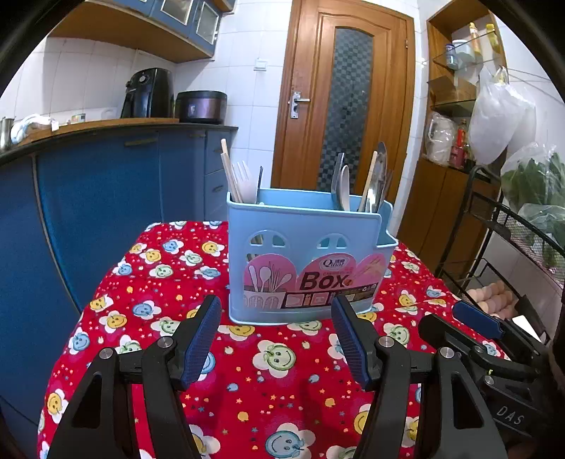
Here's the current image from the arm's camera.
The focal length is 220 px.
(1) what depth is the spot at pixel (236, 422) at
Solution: 12.8 cm
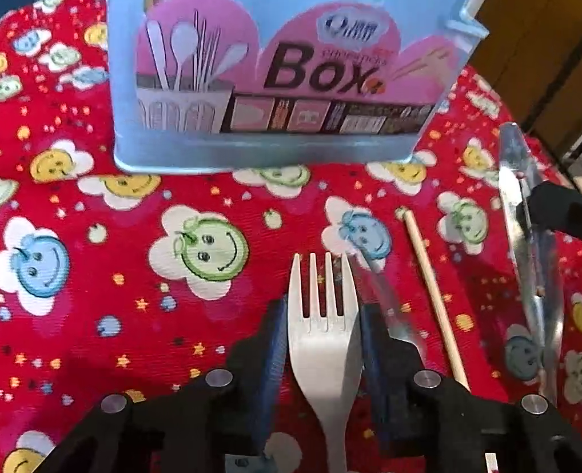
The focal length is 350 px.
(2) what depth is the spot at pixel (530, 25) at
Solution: 71.2 cm
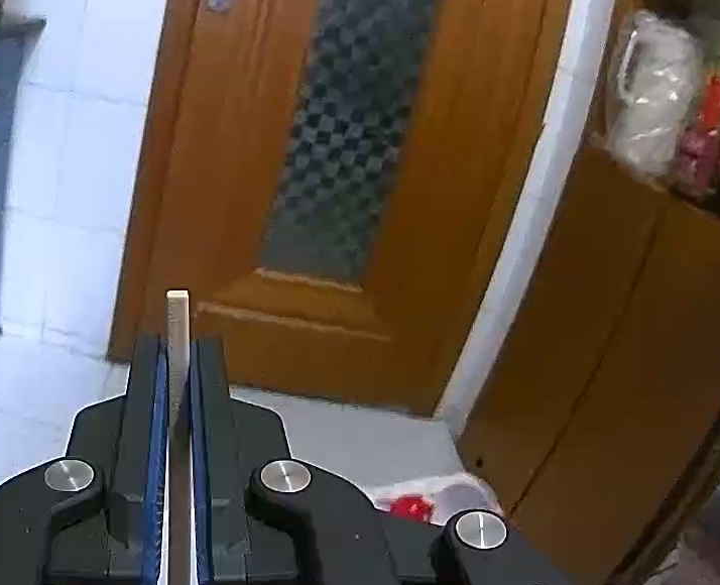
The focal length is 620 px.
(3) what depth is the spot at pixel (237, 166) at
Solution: 128.2 cm
